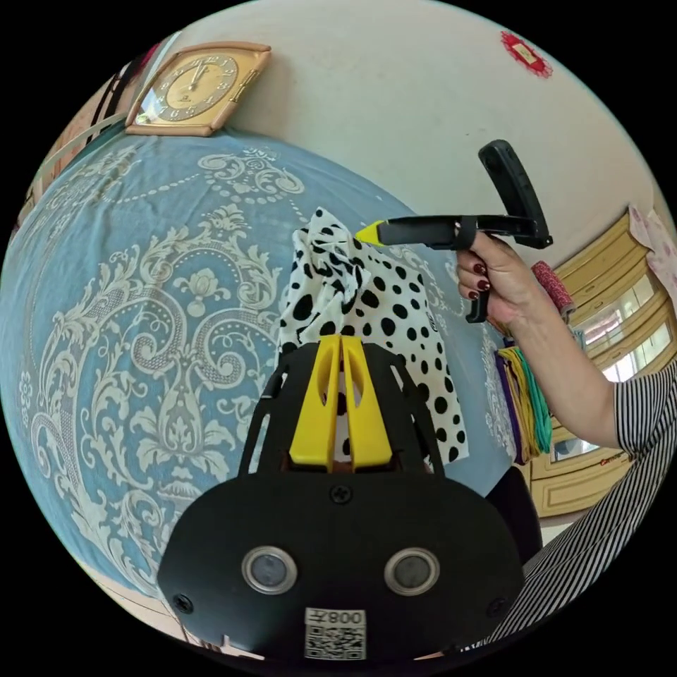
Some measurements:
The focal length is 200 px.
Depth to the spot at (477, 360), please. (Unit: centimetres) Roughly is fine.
50 cm

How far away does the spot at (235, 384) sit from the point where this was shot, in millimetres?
176 mm

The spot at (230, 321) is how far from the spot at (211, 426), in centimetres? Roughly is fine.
11 cm

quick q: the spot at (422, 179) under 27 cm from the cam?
no

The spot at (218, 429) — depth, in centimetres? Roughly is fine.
15 cm

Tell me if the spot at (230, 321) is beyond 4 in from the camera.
yes

